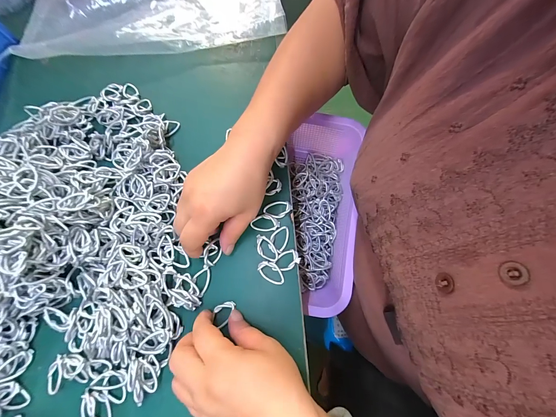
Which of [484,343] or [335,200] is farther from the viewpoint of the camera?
[335,200]

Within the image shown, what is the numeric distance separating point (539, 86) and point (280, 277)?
0.235 meters

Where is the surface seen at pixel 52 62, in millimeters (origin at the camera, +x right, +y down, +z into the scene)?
(-320, -207, 345)

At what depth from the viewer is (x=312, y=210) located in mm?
351

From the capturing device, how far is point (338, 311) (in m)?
0.299

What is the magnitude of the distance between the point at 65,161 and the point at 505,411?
0.441 meters

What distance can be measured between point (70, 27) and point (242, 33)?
0.257 m

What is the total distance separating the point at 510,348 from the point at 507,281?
3.4cm

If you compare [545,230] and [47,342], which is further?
[47,342]

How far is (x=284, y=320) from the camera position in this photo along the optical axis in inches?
9.90

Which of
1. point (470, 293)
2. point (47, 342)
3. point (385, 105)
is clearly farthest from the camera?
point (47, 342)

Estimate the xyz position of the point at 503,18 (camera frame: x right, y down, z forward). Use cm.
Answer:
(12.6, -10.6, 13.6)

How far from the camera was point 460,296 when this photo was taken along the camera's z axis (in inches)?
6.05

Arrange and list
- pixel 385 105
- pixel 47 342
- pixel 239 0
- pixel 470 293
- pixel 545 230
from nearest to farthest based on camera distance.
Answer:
pixel 545 230
pixel 470 293
pixel 385 105
pixel 47 342
pixel 239 0

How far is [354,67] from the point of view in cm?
25.6

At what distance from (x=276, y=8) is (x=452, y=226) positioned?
37.5 cm

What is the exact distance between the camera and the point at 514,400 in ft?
0.416

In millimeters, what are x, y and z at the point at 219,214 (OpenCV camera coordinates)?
(-52, 6, 217)

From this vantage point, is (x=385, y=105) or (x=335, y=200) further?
(x=335, y=200)

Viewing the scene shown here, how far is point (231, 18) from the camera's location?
358 mm

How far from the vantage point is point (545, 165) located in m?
0.128

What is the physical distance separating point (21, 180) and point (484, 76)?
1.352 ft

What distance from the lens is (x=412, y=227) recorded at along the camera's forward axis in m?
0.180
